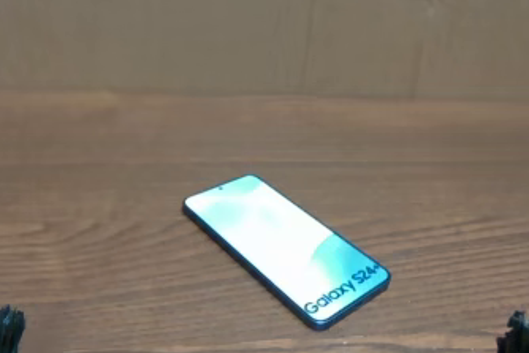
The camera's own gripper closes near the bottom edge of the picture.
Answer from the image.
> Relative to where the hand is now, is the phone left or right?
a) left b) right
b) right
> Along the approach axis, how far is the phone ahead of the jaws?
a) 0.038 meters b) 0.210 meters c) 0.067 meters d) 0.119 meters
b) 0.210 meters
